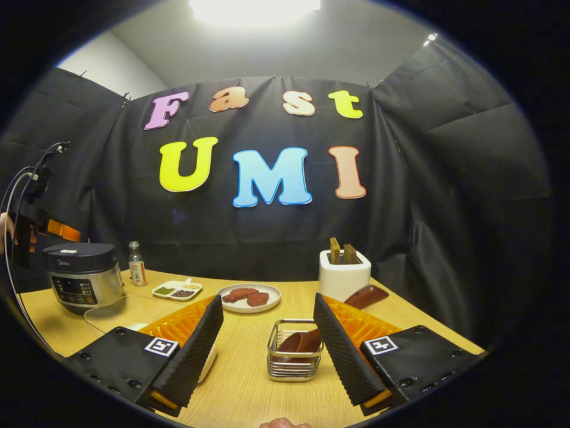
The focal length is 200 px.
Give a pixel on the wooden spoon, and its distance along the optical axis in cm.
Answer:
(368,294), 18.2 cm

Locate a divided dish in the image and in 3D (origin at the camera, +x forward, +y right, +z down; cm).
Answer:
(176, 289), at (53.2, -37.5, 30.2)

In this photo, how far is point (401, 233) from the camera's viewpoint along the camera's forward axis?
2.657 ft

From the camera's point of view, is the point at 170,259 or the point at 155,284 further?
the point at 170,259

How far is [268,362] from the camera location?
0.618ft

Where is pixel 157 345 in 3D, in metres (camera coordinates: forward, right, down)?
(0.050, -0.056, 0.067)

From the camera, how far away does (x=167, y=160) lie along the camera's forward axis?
2.581ft

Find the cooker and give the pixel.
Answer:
[82, 279]

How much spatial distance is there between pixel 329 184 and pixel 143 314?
91.2 centimetres

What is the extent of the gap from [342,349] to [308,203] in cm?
78.6

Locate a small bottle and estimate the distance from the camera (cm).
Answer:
(137,265), 52.2 cm

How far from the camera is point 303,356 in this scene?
180 millimetres

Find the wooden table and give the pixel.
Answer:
(242, 380)

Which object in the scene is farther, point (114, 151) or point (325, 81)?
point (325, 81)

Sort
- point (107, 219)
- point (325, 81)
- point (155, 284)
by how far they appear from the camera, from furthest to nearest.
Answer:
point (325, 81)
point (107, 219)
point (155, 284)

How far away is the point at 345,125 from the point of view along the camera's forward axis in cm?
91.3

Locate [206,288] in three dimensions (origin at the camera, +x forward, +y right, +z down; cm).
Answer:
(60.7, -28.6, 31.5)

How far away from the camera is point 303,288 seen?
650mm

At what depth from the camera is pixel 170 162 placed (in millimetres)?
788

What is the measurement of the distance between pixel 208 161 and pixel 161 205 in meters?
0.336

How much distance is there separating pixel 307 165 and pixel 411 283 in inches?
32.56

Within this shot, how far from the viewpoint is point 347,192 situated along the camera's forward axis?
86.1 centimetres

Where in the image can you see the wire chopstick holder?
(294,350)
